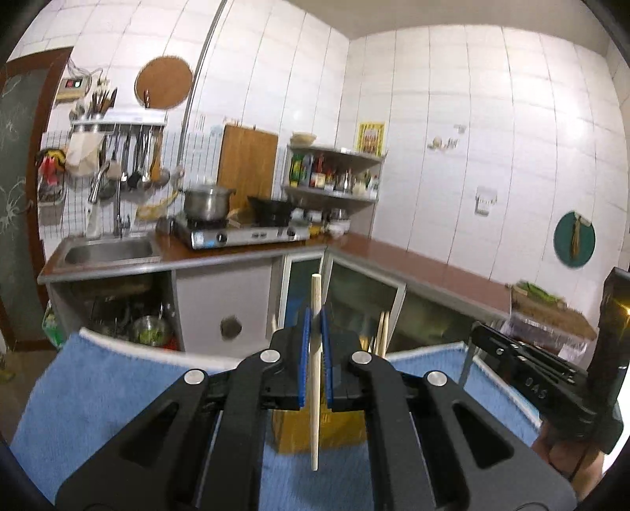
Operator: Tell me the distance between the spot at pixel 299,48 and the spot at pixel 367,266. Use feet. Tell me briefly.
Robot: Straight line: 5.9 ft.
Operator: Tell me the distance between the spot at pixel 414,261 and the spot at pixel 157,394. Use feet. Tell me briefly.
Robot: Straight line: 4.7 ft.
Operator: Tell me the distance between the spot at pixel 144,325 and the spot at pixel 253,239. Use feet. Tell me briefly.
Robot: Straight line: 2.4 ft.
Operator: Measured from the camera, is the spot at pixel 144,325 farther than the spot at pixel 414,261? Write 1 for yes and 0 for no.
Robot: 0
